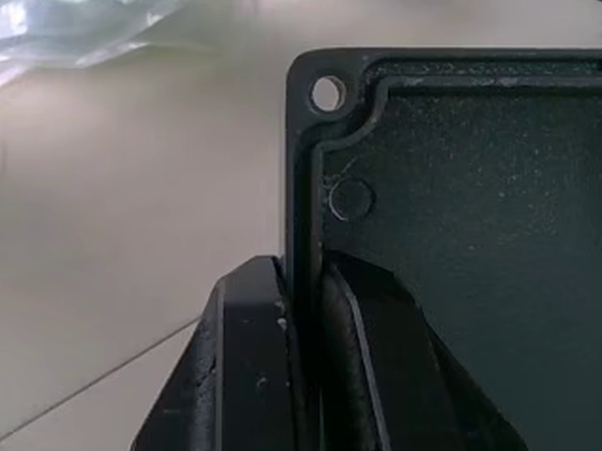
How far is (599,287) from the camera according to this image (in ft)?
0.35

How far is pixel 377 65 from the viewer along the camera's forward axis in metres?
0.09

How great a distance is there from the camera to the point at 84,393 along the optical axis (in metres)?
0.23

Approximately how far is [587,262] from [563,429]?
0.93 inches

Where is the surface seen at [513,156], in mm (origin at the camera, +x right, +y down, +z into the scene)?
(29, -9, 104)

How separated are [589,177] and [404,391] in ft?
0.17

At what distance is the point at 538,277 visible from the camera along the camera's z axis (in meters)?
0.11

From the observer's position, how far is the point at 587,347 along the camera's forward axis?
108 mm

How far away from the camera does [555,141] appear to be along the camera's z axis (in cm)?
10.4

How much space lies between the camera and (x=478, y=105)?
0.10 m

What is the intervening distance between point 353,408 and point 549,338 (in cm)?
4.9

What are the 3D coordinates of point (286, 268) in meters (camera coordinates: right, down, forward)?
(-0.002, 0.005, 0.092)

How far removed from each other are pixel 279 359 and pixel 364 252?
3.6 centimetres

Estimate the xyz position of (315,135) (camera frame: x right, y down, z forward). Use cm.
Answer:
(0.2, -1.1, 9.1)

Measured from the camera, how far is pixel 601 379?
0.11 meters

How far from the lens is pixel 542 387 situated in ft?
0.35
